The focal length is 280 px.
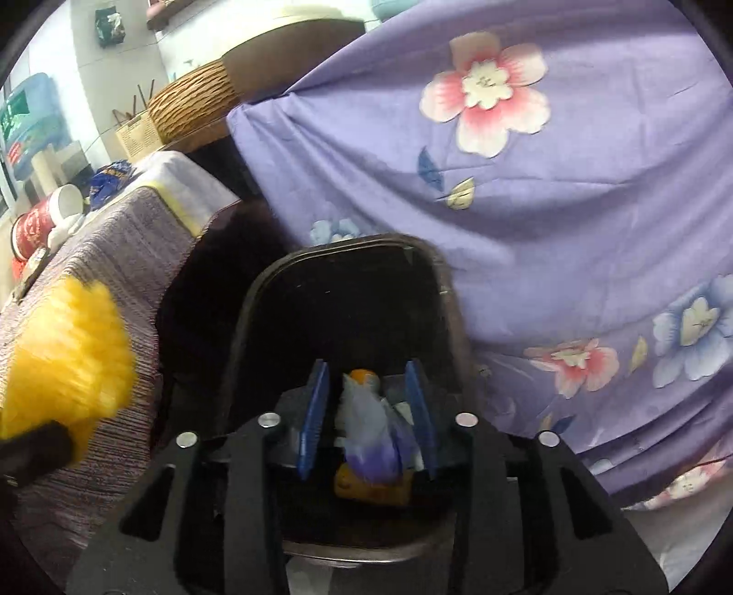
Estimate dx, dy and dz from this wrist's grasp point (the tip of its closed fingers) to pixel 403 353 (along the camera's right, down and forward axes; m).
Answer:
(0.056, 0.053, 0.310)

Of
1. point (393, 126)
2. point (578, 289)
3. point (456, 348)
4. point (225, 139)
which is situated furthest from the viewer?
point (225, 139)

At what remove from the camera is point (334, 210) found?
48.2cm

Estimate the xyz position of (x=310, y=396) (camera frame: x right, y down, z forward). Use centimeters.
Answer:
(-1.9, 3.3, 8.8)

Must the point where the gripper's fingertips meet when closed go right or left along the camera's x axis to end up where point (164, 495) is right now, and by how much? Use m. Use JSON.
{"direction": "left", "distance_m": 0.053}

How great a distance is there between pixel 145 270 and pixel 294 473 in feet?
0.64

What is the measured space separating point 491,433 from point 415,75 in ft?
1.25

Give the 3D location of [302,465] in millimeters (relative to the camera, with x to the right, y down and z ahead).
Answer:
(-17, 44, 63)

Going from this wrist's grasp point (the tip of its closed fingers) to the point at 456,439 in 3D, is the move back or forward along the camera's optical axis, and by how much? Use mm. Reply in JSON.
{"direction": "back", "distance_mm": 57}

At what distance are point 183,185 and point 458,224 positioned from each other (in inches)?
12.82

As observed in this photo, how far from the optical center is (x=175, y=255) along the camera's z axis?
7.91 inches

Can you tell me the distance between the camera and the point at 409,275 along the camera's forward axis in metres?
0.31

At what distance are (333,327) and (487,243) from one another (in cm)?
24.1

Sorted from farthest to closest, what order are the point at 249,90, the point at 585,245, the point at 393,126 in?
the point at 249,90, the point at 393,126, the point at 585,245

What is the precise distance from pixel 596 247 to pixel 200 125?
2.480 feet

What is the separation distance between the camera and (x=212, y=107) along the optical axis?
455 mm

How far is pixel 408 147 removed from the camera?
0.31m

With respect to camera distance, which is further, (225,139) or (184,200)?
(225,139)

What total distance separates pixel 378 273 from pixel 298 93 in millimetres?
324

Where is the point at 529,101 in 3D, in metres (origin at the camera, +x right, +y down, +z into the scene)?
(0.164, -0.197, 0.198)

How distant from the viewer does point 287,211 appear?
1.633 ft

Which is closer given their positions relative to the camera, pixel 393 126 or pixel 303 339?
pixel 393 126

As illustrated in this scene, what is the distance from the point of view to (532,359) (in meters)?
0.39

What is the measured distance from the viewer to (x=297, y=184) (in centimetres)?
46.6

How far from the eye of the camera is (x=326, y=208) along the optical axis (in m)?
0.49

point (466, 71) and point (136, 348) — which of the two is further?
point (466, 71)

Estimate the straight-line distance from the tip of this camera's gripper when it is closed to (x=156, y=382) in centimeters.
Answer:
13.4
